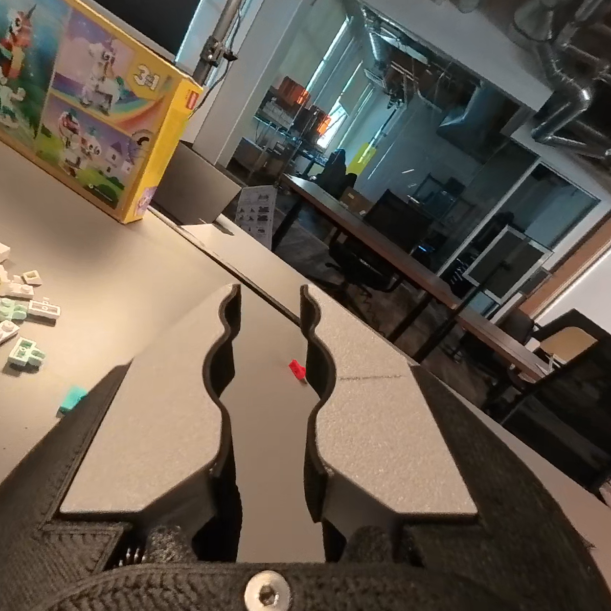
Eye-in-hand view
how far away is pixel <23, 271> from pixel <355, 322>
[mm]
229 millimetres

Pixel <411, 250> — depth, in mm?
3163 millimetres

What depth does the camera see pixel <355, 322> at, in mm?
113 millimetres

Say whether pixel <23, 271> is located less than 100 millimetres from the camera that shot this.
No

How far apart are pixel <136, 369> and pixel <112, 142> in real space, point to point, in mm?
332 millimetres

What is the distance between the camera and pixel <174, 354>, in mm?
95 millimetres

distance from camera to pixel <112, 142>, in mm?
347 millimetres

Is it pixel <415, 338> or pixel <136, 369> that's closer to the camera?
Pixel <136, 369>

